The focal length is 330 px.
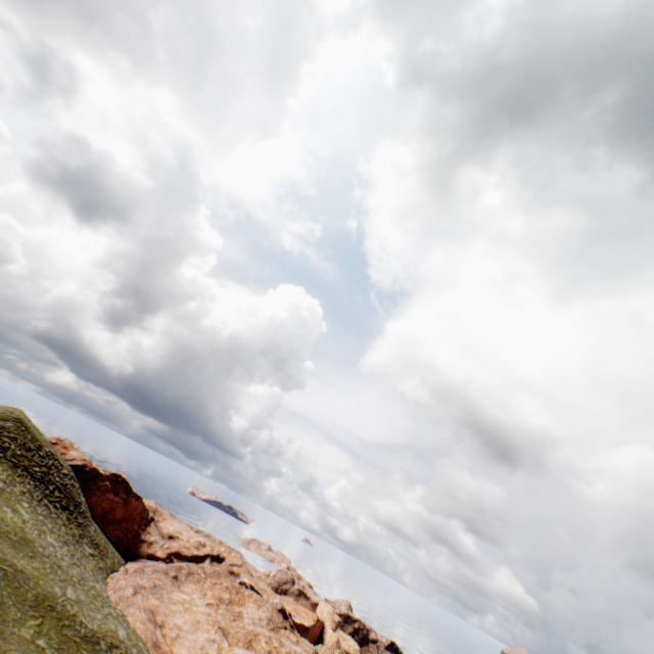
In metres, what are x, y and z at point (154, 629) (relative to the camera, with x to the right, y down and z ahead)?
(-15.84, 27.87, 30.08)

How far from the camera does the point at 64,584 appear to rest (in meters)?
25.1

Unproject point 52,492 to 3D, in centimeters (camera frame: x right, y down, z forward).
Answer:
(-3081, 1853, 3672)

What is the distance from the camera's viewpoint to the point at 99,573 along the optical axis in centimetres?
3412

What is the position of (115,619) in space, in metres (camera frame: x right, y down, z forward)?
(-17.21, 23.88, 26.67)

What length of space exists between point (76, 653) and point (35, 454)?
2690 cm

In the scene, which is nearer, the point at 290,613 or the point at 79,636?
the point at 79,636

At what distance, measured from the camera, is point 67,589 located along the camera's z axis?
80.7 ft

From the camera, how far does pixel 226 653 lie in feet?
110

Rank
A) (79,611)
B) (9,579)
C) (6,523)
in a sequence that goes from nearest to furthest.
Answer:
(9,579) → (79,611) → (6,523)

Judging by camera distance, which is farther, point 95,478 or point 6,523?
point 95,478

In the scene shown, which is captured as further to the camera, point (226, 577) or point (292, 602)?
point (292, 602)

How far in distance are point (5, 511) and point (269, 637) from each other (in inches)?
1252

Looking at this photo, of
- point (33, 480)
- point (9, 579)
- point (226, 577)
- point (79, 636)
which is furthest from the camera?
point (226, 577)

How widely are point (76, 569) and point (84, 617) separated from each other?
975cm

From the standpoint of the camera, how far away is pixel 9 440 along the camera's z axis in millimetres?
36062

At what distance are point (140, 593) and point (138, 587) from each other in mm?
861

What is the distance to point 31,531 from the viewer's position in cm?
2827

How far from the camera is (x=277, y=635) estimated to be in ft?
160

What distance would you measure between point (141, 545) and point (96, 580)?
92.5 feet

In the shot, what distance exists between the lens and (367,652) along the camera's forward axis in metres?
78.8

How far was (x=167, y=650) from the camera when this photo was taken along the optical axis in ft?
97.7

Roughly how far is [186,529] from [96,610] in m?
60.8
